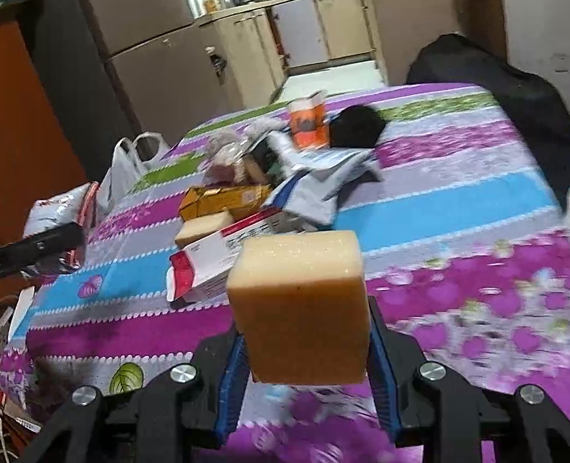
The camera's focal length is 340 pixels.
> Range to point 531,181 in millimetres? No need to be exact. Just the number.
262
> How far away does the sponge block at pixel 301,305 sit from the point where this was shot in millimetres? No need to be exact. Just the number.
93
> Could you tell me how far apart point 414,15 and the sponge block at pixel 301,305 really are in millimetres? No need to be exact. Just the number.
1769
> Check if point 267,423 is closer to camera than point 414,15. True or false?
true
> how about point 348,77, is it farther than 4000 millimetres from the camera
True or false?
false
